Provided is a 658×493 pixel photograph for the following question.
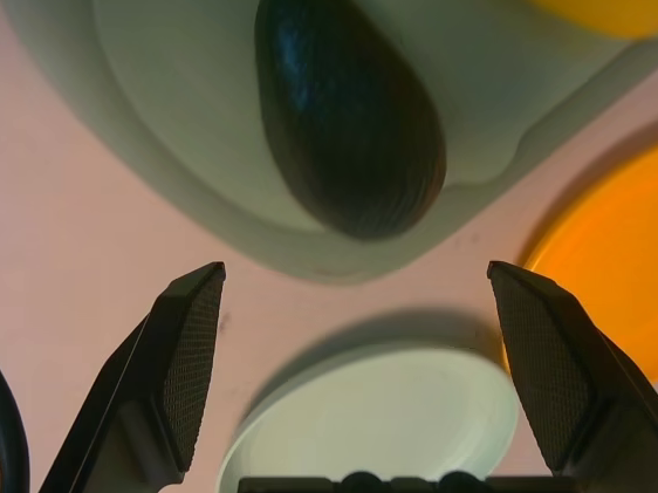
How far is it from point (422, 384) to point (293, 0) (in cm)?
20.8

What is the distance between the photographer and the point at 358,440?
28.1cm

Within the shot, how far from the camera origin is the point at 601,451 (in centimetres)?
8.1

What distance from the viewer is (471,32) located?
176 mm

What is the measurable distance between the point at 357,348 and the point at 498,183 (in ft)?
0.359

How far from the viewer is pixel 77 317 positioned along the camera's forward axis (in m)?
0.201

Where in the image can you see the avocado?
(349,115)

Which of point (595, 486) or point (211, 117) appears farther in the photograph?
point (211, 117)

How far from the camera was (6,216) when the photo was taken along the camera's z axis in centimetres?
17.3

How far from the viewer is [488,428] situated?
0.290 m

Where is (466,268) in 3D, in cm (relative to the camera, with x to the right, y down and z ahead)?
(7.0, 1.1, 23.5)

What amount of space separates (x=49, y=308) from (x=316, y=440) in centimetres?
16.3

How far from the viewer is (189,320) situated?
9.6cm

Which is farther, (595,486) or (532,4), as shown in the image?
(532,4)

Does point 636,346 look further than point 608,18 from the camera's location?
Yes

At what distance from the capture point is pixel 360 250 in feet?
0.700

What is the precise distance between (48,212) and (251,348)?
11.0 cm

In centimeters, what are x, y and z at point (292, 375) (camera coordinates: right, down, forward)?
(-2.0, 6.9, 24.7)
